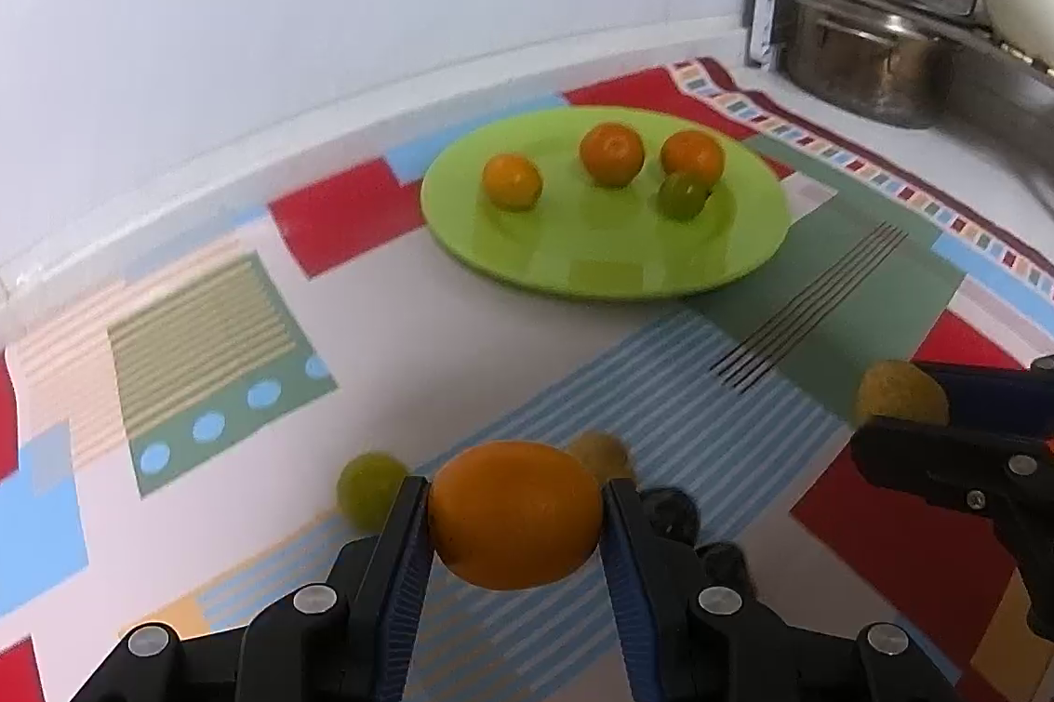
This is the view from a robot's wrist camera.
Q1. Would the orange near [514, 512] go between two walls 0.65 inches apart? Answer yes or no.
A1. no

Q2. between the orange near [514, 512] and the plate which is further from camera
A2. the plate

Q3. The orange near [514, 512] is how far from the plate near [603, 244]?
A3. 8.7 inches

